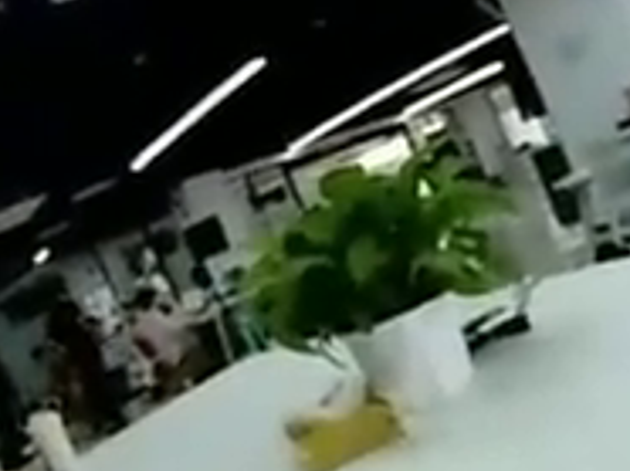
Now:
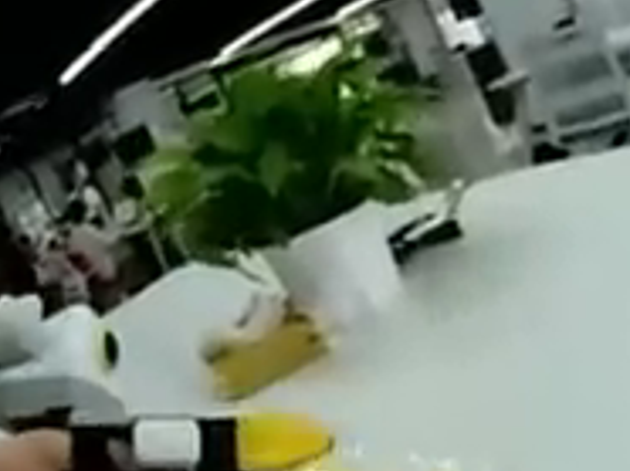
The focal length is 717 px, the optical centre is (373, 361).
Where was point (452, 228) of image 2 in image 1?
[521, 322]
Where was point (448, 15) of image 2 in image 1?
[513, 114]
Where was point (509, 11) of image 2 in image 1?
[573, 111]
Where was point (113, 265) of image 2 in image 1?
[178, 353]
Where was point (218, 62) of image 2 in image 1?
[287, 157]
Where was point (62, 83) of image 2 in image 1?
[134, 169]
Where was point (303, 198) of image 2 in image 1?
[387, 288]
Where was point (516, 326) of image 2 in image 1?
[582, 410]
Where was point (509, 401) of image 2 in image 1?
out of view
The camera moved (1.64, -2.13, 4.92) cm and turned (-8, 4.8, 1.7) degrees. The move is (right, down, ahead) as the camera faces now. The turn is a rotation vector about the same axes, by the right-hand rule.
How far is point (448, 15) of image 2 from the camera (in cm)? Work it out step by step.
Match in image 1: (513, 114)
Lens distortion: too large to triangulate
Depth ≈ 515.2 cm
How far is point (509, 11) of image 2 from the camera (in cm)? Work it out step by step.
Match in image 1: (573, 111)
Lens distortion: too large to triangulate
Depth ≈ 507.6 cm
